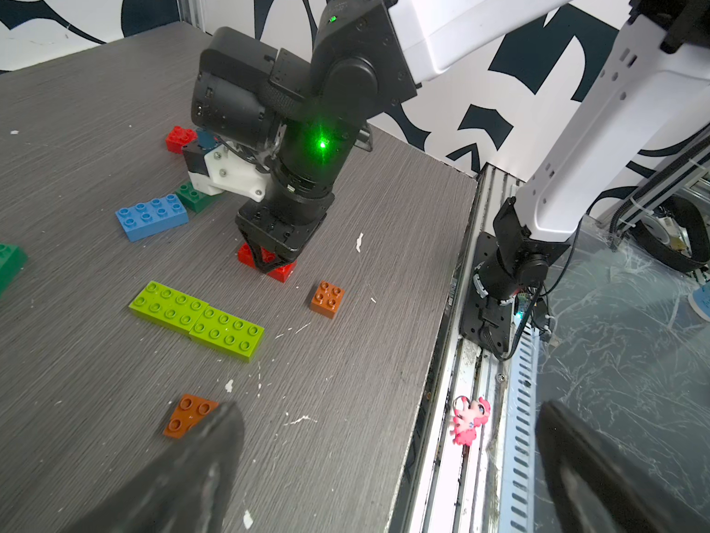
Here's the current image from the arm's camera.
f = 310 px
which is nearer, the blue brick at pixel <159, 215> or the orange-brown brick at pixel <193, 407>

The orange-brown brick.

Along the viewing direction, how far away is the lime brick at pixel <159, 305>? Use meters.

0.313m.

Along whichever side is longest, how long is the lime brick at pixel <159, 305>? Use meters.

0.062m.

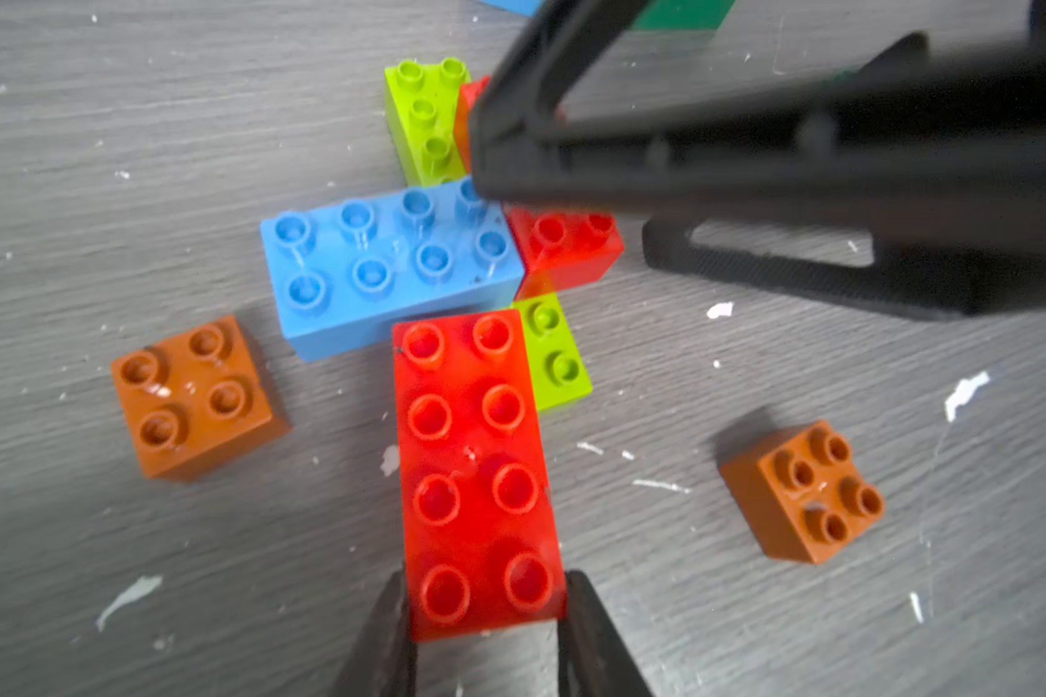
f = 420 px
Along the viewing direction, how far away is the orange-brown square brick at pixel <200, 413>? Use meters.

0.107m.

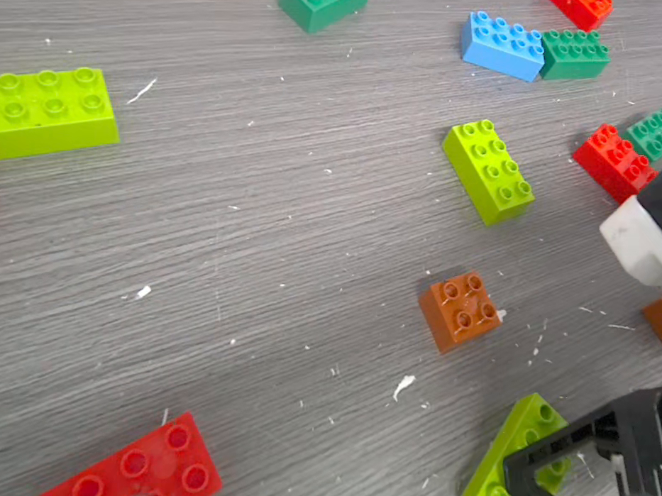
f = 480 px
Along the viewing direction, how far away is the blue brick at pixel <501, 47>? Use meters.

0.370m.

